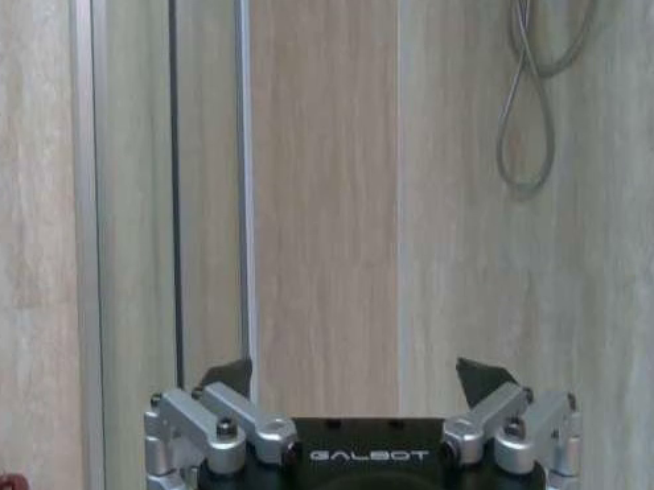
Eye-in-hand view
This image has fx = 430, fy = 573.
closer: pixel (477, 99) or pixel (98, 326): pixel (98, 326)
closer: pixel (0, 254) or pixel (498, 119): pixel (0, 254)
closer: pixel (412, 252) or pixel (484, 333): pixel (484, 333)
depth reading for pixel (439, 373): 116.9 centimeters
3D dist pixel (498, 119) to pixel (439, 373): 52.1 centimeters
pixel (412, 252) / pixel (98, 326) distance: 80.9 centimeters
